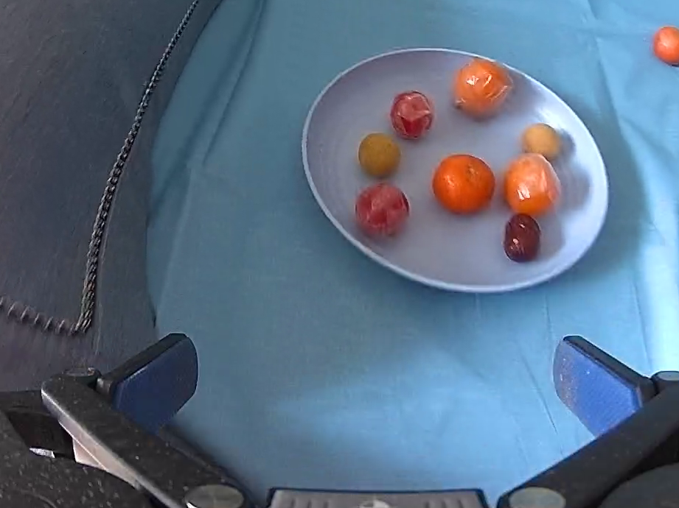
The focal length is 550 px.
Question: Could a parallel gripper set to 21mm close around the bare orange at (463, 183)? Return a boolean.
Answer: false

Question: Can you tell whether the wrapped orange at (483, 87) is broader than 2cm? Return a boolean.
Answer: true

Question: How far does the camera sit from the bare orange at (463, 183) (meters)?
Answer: roughly 0.325m

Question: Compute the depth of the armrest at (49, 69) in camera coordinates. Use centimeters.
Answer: roughly 22.3cm

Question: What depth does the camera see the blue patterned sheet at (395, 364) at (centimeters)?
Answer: roughly 28.4cm

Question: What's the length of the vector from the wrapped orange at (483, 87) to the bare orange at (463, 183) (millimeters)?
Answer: roughly 87mm

